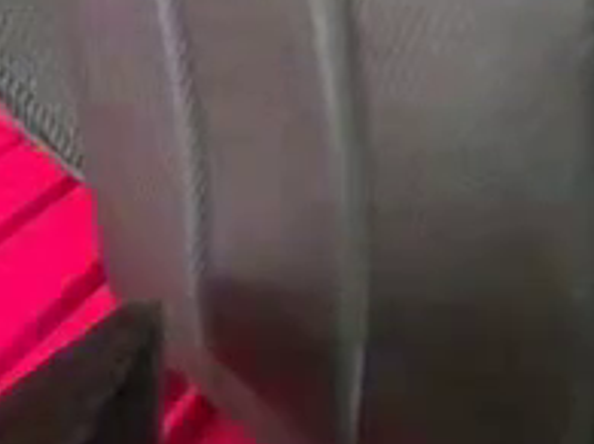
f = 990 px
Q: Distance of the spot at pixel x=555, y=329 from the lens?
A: 84 millimetres
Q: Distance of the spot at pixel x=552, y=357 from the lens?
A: 85 millimetres
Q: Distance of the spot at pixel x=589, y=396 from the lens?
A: 84 millimetres
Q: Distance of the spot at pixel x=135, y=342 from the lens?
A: 90 millimetres
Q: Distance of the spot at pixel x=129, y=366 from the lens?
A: 84 millimetres
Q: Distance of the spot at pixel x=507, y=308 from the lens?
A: 87 millimetres
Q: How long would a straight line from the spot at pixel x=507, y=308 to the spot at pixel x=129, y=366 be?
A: 33 millimetres
